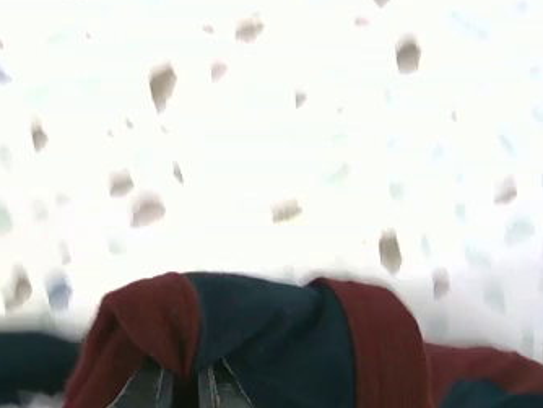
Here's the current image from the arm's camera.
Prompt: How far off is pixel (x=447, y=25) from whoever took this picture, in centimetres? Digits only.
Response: 39.6

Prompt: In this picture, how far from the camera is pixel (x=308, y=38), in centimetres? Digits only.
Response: 38.1

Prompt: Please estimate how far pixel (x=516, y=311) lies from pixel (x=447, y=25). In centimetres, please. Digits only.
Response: 16.8

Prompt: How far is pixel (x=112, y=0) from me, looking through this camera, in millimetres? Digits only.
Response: 366

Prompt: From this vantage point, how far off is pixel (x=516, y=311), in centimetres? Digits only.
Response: 37.3

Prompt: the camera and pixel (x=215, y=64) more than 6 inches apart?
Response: Yes

